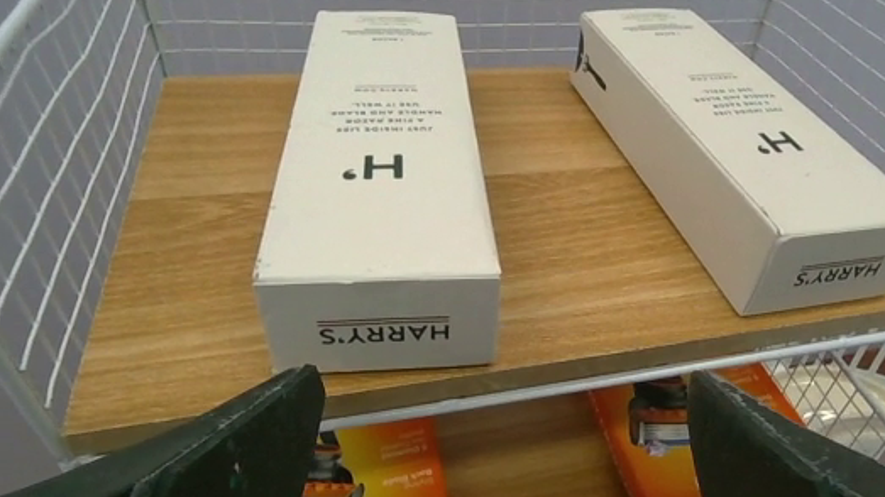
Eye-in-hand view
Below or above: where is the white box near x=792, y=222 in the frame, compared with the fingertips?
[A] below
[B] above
B
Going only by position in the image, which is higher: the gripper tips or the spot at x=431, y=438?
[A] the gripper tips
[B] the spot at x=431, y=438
A
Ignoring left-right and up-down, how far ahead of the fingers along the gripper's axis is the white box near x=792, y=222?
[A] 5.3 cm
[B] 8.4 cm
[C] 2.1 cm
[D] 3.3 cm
A
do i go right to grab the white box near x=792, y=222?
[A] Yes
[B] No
A
